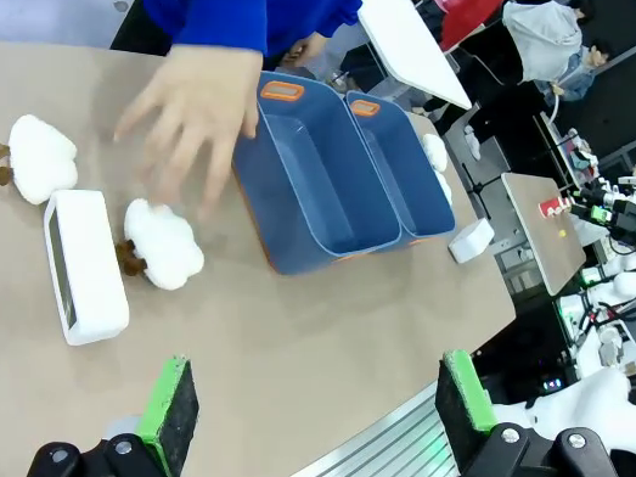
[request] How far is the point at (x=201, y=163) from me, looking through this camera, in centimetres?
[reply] 56.7 centimetres
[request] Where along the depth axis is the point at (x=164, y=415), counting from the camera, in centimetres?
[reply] 10.8 centimetres
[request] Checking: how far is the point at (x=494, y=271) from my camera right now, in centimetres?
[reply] 108.1 centimetres
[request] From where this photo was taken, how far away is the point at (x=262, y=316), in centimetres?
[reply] 53.7 centimetres
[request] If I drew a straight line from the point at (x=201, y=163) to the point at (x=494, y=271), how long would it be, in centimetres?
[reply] 82.1 centimetres
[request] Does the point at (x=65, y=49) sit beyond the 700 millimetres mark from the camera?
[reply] Nope
